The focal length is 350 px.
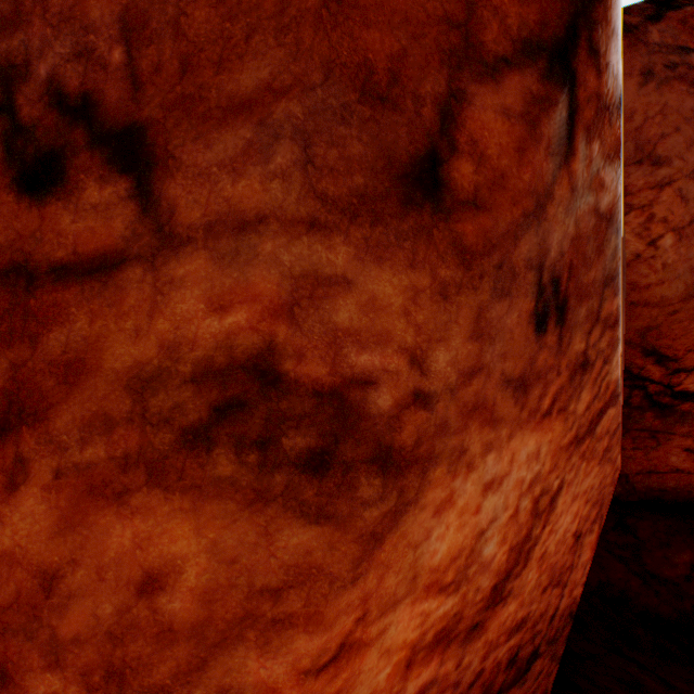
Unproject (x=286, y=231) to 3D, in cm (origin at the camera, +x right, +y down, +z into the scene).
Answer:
(-21, -41, 122)

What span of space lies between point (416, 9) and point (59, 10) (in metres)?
1.26

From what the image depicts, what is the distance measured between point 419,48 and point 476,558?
8.85 feet

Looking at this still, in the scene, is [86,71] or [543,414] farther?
[543,414]

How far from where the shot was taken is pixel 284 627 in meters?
1.44

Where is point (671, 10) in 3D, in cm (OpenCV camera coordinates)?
(652, -676, 697)

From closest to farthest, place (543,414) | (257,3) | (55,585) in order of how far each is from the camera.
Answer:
1. (257,3)
2. (55,585)
3. (543,414)

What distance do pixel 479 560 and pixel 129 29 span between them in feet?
10.3

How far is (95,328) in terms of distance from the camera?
1.26 metres

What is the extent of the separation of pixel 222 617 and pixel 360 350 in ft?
3.82

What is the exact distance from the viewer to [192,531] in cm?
128

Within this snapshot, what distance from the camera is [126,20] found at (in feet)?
3.92

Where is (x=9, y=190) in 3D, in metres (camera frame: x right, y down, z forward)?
(-1.23, -0.57, 1.26)

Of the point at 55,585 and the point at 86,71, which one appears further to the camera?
the point at 55,585

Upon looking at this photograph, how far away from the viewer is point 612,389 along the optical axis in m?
2.92

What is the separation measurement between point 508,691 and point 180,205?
4.76 meters

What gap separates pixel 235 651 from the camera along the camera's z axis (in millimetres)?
1382

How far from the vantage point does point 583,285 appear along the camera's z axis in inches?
83.0

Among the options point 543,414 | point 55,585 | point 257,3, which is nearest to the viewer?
point 257,3

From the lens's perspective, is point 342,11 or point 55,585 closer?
point 342,11

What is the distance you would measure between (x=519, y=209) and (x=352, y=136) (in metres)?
0.82

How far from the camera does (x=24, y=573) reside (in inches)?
52.6

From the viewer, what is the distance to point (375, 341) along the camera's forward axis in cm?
139
